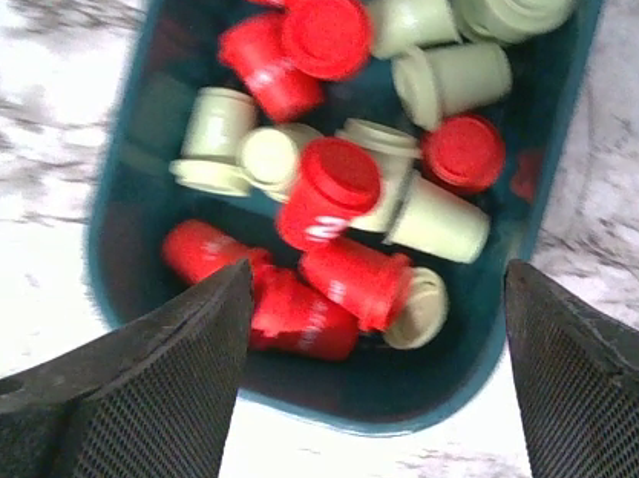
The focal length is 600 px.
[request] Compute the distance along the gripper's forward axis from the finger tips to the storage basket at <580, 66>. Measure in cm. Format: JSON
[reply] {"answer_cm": 9.4}
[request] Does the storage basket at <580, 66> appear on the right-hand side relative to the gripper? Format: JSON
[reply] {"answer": true}
